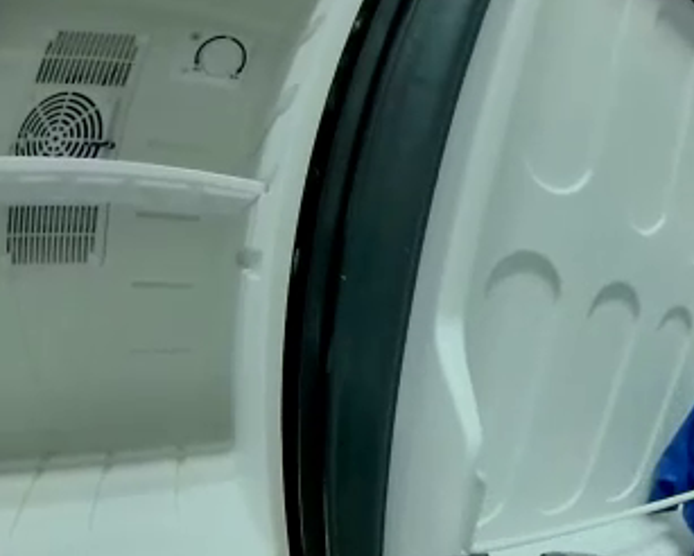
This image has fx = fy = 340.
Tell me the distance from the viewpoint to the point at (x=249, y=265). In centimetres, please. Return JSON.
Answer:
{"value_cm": 20.9}
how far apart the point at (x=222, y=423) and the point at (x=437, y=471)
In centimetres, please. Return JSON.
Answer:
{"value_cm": 30.1}
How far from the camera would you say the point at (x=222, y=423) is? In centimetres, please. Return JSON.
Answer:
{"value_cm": 34.5}
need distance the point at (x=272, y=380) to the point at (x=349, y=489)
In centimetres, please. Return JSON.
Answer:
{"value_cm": 6.6}
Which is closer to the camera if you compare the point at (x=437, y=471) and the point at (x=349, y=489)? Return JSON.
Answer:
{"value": "point at (x=437, y=471)"}
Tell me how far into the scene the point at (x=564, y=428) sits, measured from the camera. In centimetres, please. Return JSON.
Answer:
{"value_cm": 14.5}
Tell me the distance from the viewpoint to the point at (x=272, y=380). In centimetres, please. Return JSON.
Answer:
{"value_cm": 17.5}
